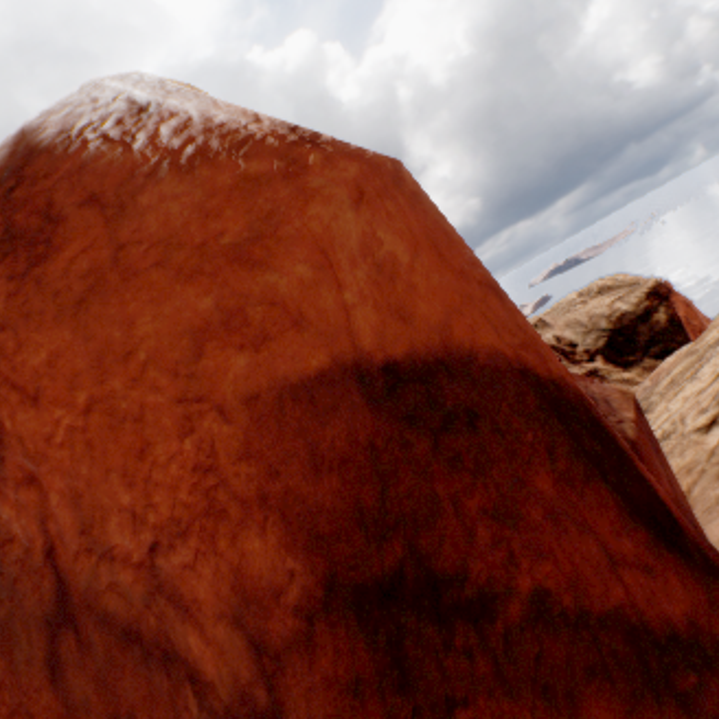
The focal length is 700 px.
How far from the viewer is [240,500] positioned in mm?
1646

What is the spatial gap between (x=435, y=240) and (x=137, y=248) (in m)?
0.86

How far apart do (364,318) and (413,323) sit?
5.0 inches

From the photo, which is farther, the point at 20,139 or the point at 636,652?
the point at 20,139

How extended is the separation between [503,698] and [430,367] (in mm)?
751

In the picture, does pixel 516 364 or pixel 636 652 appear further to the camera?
pixel 516 364

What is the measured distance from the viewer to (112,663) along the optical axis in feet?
6.13

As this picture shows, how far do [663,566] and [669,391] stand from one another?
17.6m

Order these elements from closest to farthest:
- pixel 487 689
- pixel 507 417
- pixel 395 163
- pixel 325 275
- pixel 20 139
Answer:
1. pixel 487 689
2. pixel 507 417
3. pixel 325 275
4. pixel 395 163
5. pixel 20 139

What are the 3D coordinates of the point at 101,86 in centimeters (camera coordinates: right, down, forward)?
(-98, -104, 269)

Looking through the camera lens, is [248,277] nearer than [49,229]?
Yes

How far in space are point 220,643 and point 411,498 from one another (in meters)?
0.55

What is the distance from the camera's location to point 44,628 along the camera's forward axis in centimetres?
206

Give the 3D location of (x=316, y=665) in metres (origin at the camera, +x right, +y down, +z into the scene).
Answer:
(-0.09, 0.64, 1.47)

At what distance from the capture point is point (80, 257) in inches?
83.4

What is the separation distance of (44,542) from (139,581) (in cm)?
43

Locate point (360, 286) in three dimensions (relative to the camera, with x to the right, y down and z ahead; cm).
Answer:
(0, -19, 183)

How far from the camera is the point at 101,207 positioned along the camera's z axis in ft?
7.20

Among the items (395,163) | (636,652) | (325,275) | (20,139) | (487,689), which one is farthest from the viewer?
(20,139)

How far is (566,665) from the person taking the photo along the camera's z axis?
1397 mm

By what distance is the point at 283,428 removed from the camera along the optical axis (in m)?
1.66

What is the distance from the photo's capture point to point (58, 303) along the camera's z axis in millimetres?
2076

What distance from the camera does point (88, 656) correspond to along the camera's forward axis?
6.34 feet
